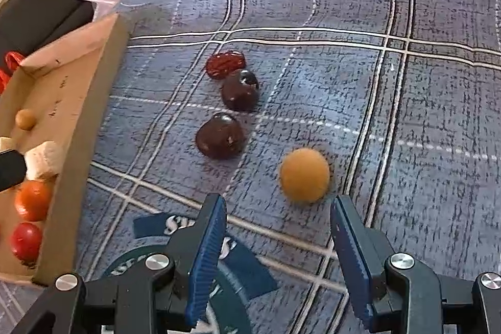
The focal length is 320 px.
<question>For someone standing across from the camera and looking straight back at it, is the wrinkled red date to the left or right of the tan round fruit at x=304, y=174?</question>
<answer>right</answer>
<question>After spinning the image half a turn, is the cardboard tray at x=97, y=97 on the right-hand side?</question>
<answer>yes</answer>
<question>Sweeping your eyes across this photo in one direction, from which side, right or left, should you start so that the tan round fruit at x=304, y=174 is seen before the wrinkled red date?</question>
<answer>right</answer>
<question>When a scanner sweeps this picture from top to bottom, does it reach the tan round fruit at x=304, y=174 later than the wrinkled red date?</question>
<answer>yes</answer>
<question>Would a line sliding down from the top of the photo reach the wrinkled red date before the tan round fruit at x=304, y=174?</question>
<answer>yes</answer>
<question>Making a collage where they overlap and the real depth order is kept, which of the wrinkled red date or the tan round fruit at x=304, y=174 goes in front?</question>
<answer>the tan round fruit</answer>
